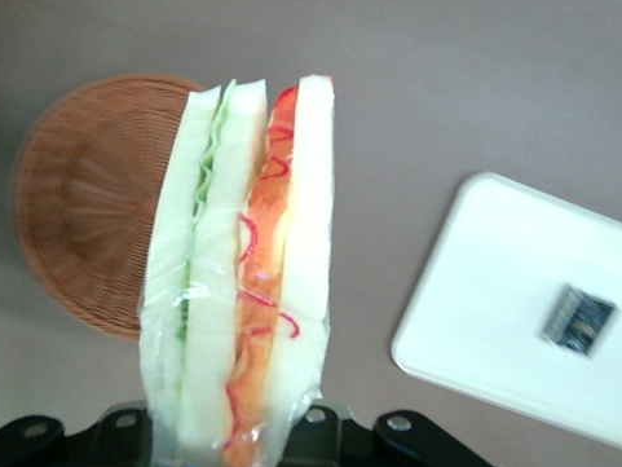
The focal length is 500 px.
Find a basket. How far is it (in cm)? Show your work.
Pixel: (96, 154)
Edge pixels: (64, 305), (121, 77)
Size in pixels = √((121 − 64)² + (305 − 77)²) = 235 px
Actual size ≈ 26.1 cm
Depth = focal length × actual size / size in pixels = 500 × 26.1 / 235 = 55.5 cm
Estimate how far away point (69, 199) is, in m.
0.576
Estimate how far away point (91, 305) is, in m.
0.571
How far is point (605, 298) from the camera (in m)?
0.616
